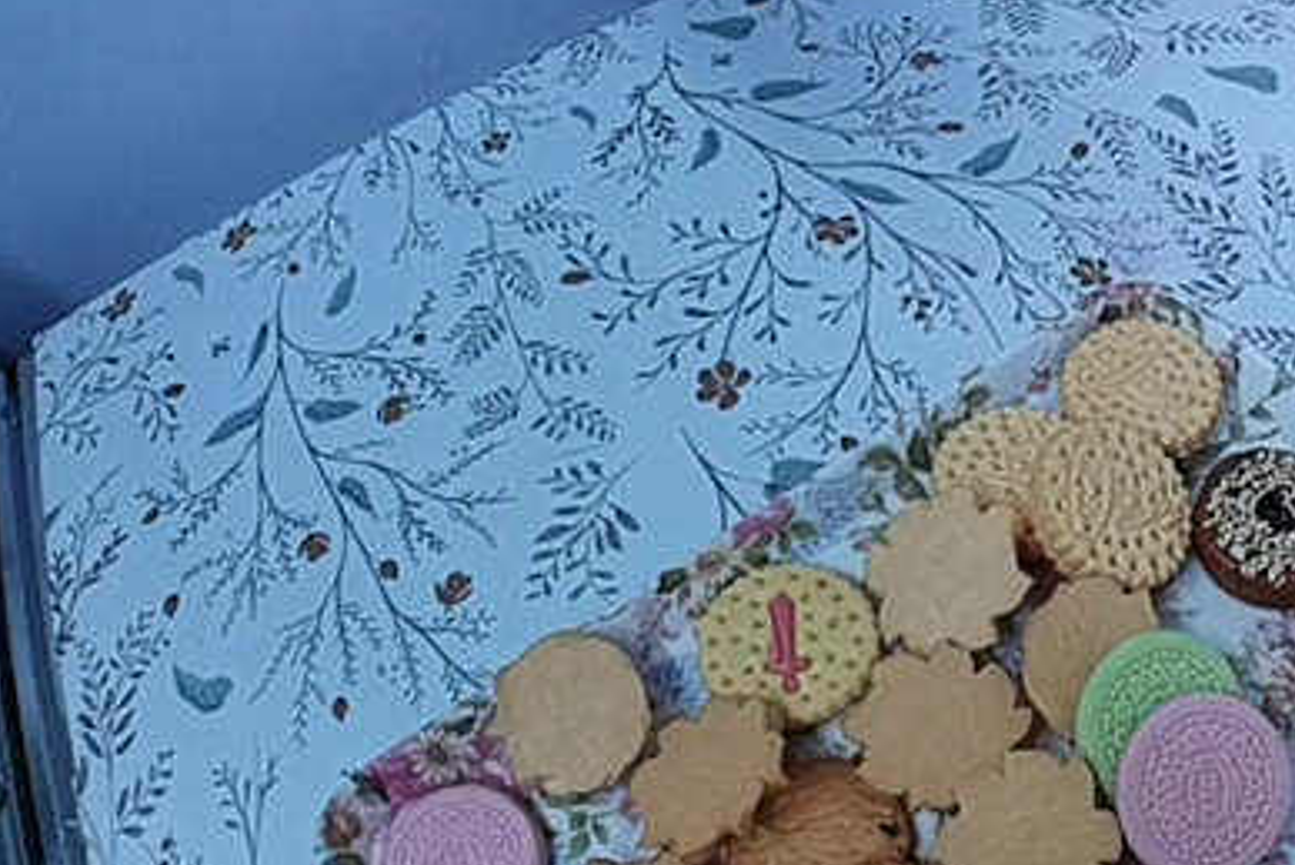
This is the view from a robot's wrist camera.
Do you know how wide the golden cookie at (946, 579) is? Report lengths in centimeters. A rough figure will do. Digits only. 4
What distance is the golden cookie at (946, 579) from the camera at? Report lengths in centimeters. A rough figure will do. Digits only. 28
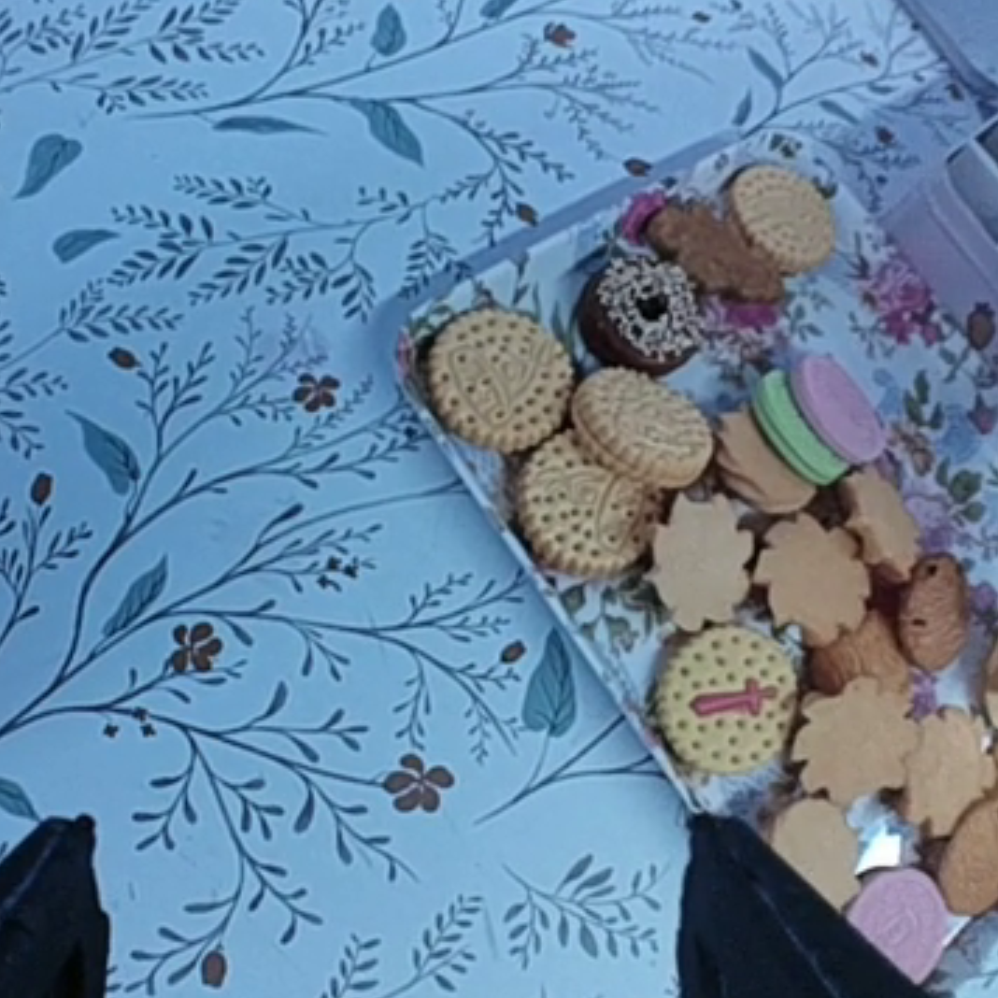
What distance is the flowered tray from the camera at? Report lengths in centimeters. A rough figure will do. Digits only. 33
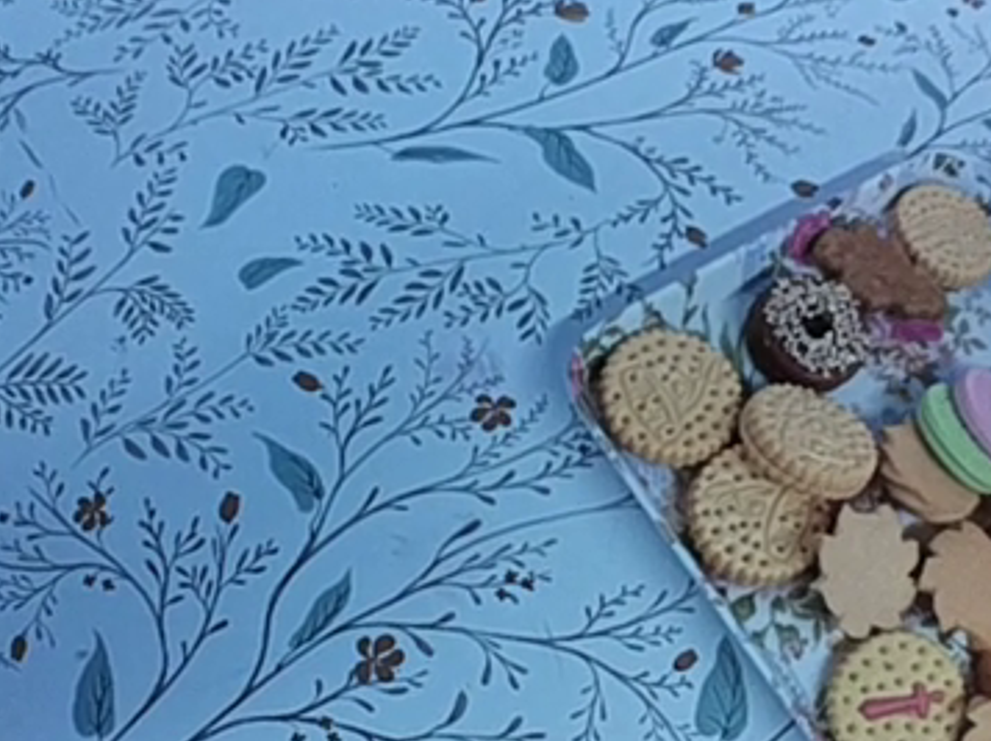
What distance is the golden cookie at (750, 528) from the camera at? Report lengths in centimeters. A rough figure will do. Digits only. 29
